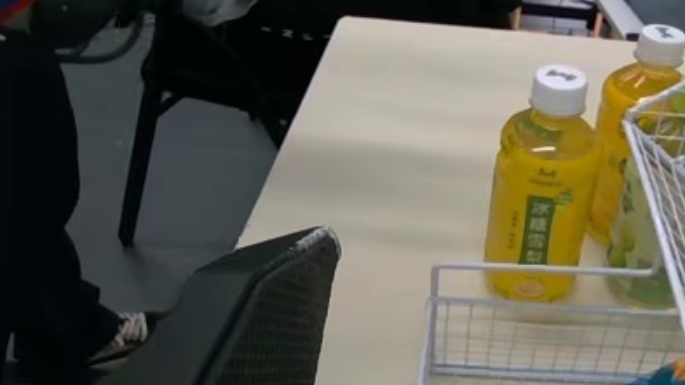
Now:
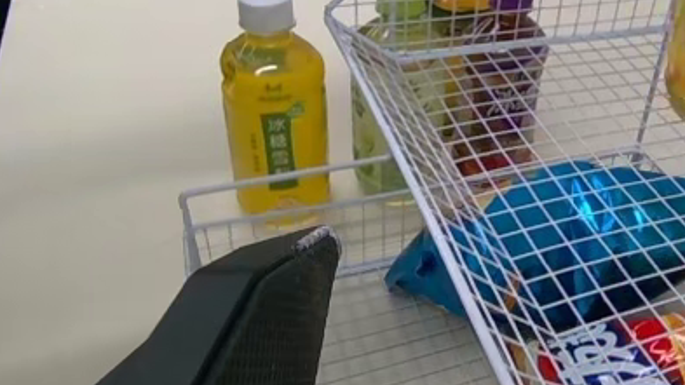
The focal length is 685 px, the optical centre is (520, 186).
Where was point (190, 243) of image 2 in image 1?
[432, 313]
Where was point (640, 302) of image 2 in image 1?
out of view
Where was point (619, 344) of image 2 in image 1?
out of view
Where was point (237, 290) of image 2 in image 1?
on the gripper
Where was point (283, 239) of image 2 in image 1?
on the gripper
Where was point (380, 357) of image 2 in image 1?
out of view
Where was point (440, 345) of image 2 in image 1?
out of view
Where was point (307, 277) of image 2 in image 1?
on the gripper
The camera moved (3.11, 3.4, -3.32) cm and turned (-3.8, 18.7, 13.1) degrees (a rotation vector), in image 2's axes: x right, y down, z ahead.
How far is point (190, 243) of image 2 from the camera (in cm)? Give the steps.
In image 1: (432, 313)
Lens distortion: small
Without the rotation = (432, 313) rotated by (3.8, -18.7, -13.1) degrees = (220, 321)
Parallax in y = 321 - 243 = 78 px
Pixels from centre = 321 - 186 = 135 px
Depth = (focal length × move down - pixels from centre × move ahead) / parallax = (685 × 3.4 - 135 × (-3.32)) / 78 = (2329 - (-448.2)) / 78 = 2777.2 / 78 = 35.6 cm
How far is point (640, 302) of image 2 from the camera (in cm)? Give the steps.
In image 1: out of view, so can't triangulate
Estimated depth ≈ 34.2 cm
